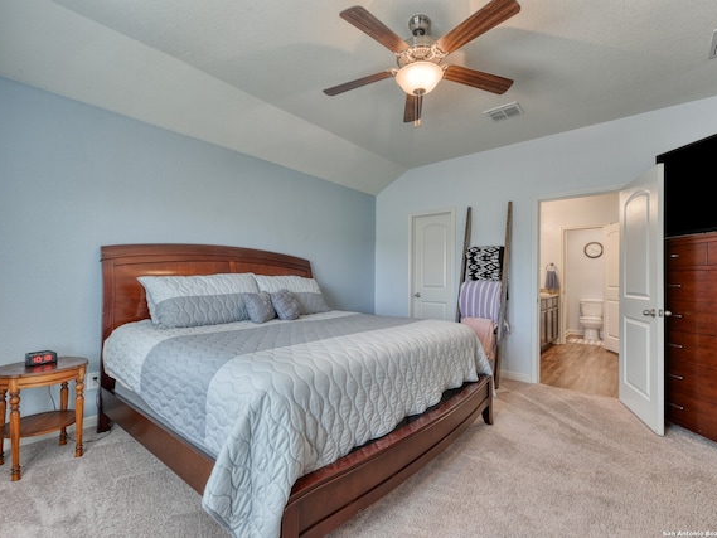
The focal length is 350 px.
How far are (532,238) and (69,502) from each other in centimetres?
404

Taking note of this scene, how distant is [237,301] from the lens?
2.76 meters

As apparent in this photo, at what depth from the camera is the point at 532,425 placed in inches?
101

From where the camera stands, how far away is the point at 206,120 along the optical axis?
9.79 feet

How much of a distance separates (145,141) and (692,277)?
424 centimetres

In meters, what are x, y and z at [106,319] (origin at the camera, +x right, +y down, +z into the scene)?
(-1.81, 0.36, 2.55)

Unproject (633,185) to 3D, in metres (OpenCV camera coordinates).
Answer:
(2.28, -0.69, 2.79)

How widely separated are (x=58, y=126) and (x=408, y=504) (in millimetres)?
3214

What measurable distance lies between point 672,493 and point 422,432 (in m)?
1.34

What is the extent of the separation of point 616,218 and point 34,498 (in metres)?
6.85

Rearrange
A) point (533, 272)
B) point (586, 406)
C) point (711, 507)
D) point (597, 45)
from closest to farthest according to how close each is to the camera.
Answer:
point (711, 507) < point (597, 45) < point (586, 406) < point (533, 272)

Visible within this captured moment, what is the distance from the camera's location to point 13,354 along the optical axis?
2.25 m

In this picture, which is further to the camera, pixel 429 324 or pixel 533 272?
pixel 533 272

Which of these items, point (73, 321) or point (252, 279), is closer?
point (73, 321)

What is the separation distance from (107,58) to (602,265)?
6787 millimetres

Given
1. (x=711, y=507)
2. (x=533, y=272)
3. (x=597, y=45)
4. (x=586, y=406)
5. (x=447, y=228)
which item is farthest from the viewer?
(x=447, y=228)

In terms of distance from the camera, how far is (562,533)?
58.6 inches

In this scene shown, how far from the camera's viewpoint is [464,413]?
2214 millimetres

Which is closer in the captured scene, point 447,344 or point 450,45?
point 450,45

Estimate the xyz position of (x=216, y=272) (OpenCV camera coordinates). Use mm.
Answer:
(-1275, 34, 3148)

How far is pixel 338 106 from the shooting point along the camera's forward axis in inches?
119

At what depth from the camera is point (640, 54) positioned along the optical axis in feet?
7.20

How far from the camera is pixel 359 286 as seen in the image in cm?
478
